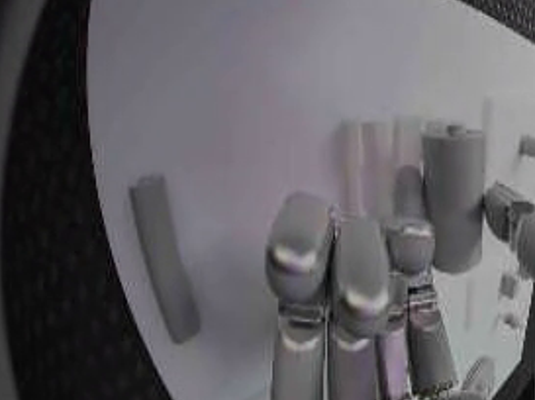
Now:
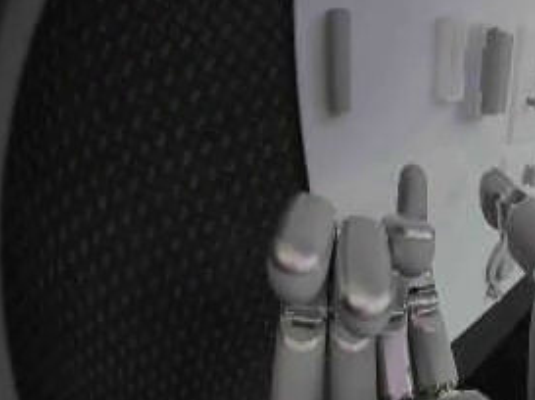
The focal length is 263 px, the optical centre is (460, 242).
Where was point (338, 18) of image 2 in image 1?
[151, 195]
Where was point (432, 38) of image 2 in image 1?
[339, 156]
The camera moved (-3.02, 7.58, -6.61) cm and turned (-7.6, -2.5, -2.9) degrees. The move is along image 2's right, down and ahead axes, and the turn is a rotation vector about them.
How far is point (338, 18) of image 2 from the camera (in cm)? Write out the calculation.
In image 1: (151, 195)
Lens distortion: too large to triangulate
Depth by eye ≈ 11.7 cm
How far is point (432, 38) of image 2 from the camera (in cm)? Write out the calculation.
In image 1: (339, 156)
Lens distortion: too large to triangulate
Depth by eye ≈ 18.2 cm
